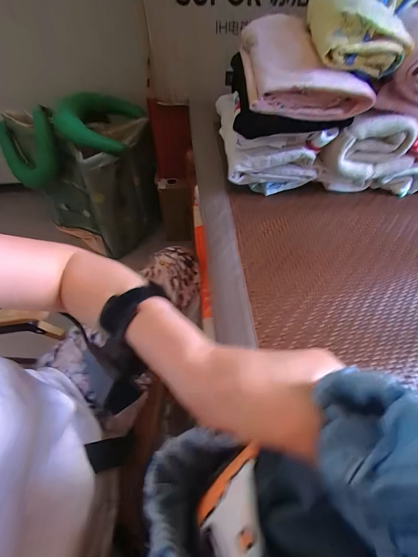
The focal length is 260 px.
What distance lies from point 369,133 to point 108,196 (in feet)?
2.62

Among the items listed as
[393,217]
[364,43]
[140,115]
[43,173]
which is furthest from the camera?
[43,173]

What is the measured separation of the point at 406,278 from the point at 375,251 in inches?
1.91

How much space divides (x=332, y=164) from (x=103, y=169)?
0.70 meters

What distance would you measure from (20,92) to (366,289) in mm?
1069

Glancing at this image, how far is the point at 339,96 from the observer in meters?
0.29

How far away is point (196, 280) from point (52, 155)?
748mm

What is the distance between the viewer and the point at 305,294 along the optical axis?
0.30 m

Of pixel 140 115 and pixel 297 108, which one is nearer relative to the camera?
pixel 297 108

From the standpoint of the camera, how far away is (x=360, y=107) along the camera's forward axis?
0.29m

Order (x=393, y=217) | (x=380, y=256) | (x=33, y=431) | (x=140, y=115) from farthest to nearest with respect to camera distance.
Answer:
(x=140, y=115) → (x=393, y=217) → (x=380, y=256) → (x=33, y=431)

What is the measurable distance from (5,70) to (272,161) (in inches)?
34.70

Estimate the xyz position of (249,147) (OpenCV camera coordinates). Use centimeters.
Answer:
(5.6, -18.1, 36.0)

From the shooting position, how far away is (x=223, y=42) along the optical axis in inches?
21.37

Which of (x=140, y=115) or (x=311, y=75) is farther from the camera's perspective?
(x=140, y=115)

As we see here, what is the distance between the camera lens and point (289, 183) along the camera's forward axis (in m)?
0.39

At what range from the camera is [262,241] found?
0.34 meters

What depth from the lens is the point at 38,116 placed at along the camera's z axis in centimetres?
81.7

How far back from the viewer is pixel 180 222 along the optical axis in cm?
93.6

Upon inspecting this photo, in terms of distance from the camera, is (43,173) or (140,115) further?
(43,173)

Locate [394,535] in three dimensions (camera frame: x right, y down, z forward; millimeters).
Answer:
(72, 99, 100)

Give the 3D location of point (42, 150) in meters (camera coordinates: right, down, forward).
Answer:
(-0.559, -0.429, 0.887)

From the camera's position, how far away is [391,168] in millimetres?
371
